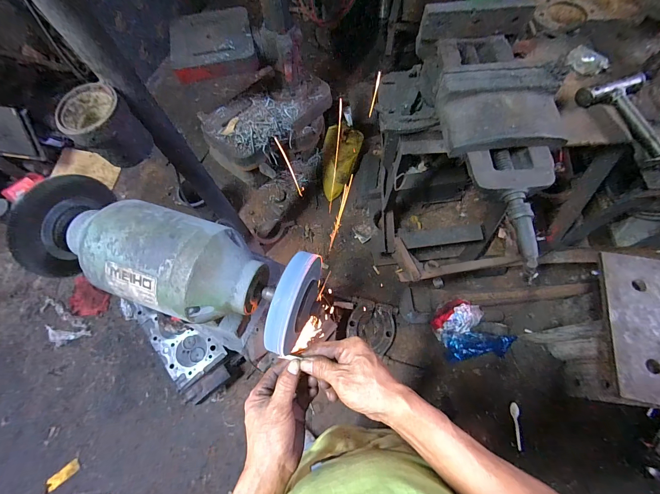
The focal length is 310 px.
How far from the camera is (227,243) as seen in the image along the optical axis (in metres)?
0.375

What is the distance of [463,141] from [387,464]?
59.5 centimetres

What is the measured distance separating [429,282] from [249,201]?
36.50 inches

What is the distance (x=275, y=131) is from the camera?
1296 mm

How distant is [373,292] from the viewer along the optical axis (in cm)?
130.0

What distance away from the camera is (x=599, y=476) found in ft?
3.401

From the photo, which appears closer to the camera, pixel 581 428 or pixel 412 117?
pixel 412 117

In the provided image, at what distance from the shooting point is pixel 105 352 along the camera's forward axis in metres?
1.307

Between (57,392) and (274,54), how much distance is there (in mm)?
1626

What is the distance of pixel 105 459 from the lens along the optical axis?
113.9 cm

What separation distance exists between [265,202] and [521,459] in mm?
1449

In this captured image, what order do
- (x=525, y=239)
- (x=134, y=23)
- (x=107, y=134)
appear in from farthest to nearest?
(x=134, y=23) → (x=525, y=239) → (x=107, y=134)

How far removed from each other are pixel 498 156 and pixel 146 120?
2.493 feet

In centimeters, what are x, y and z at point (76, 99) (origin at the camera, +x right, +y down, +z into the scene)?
(-46.2, -26.9, 55.7)

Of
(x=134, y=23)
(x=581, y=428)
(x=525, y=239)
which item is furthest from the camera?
(x=134, y=23)

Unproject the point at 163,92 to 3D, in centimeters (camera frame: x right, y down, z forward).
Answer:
(-109.2, -101.3, 200.1)

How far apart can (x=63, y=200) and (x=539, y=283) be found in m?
1.524

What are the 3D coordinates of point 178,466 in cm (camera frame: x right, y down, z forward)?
(-56.0, 81.0, 112.6)

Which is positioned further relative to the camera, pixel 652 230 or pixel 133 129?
pixel 652 230

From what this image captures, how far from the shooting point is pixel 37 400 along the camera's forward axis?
1227mm

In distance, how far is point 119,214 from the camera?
1.218 ft

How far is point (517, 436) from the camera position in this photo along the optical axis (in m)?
1.100

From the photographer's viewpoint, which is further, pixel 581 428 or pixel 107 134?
pixel 581 428
